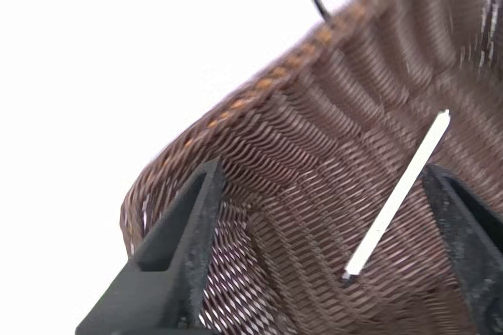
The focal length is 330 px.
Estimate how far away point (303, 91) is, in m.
0.198
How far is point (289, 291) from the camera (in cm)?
26.3
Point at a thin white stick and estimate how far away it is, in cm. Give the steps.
Position in the image: (398, 194)
Opposite edges: (345, 281), (448, 112)
Size in the image = sqrt((448 - 345)**2 + (281 - 112)**2) = 198 px
Actual size ~ 14.8 cm
Depth = focal length * actual size / size in the image = 330 * 14.8 / 198 = 24.7 cm
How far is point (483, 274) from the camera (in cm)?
8.5
